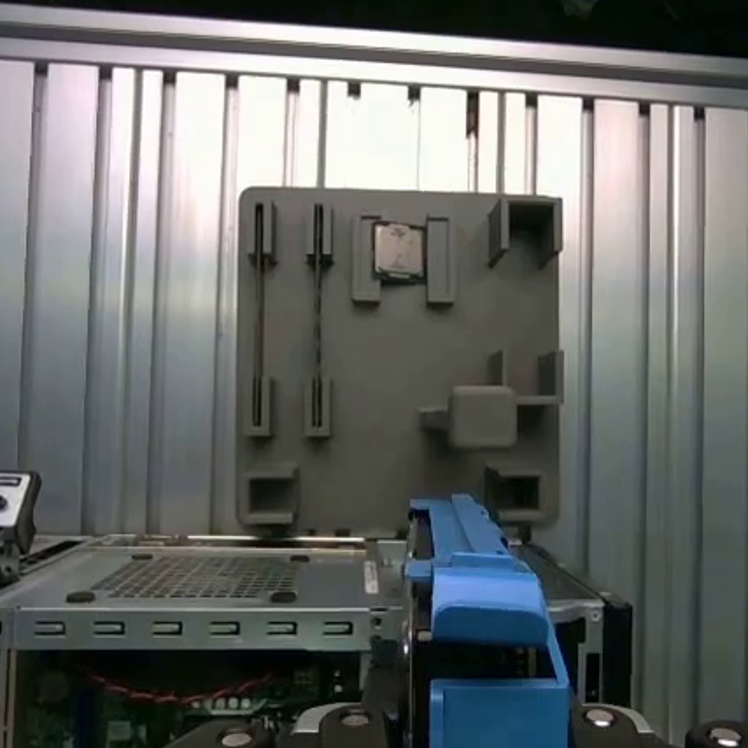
What does the square silver chip measure across?
(a) 32 mm
(b) 69 mm
a

What distance separates the square silver chip from the camera?
(a) 440 mm
(b) 233 mm
a

